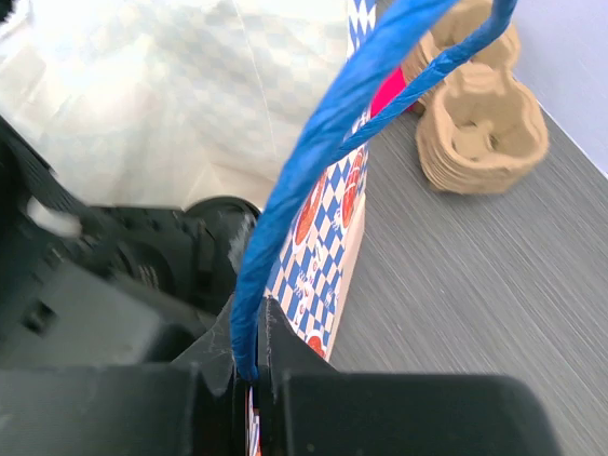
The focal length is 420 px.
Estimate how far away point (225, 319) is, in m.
0.118
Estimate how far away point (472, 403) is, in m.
0.033
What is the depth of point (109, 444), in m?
0.033
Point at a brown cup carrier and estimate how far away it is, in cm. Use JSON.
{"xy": [482, 133], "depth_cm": 45.3}
